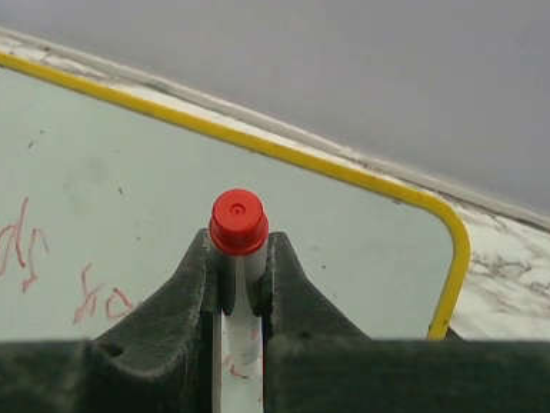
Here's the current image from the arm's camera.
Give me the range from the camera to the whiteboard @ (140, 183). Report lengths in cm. Looks like 22.2 cm.
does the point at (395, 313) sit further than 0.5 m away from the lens no
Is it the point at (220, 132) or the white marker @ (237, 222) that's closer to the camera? The white marker @ (237, 222), by the look of it.
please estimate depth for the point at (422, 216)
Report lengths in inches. Maybe 8.0 in.
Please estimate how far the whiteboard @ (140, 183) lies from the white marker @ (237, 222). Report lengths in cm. They're about 12.9 cm apart.
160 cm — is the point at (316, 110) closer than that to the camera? yes
